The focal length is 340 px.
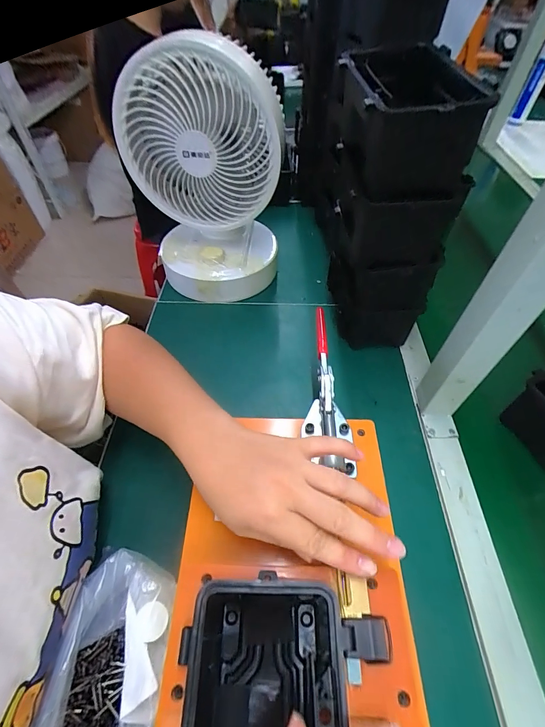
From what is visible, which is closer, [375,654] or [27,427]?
[375,654]

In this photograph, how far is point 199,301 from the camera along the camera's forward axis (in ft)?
1.87

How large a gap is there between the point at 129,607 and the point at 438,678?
328 millimetres

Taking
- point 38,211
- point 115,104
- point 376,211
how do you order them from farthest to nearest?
point 38,211 > point 115,104 > point 376,211

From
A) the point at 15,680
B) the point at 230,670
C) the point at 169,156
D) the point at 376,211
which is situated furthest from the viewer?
the point at 169,156

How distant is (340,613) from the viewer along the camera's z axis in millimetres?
228

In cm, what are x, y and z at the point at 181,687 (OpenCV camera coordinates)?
(-5.7, 20.3, 21.1)

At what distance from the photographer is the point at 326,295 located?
23.52 inches

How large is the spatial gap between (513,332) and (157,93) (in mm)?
475

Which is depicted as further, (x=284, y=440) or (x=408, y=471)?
(x=408, y=471)

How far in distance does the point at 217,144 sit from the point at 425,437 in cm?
46.1

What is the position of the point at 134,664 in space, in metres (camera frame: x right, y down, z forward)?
(-0.100, 0.217, 0.242)

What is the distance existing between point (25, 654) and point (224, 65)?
0.53 metres

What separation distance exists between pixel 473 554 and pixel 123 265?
1.98 meters

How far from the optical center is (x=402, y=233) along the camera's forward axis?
390 millimetres

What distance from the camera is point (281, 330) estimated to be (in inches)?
20.86

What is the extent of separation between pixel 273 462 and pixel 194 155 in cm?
40.5

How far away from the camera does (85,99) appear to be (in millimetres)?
1830

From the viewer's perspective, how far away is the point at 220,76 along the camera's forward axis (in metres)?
0.37

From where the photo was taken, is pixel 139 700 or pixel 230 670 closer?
pixel 139 700

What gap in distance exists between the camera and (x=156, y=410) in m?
0.30

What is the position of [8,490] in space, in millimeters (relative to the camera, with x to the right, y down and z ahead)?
(-182, 87, 231)

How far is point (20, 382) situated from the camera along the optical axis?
0.26m
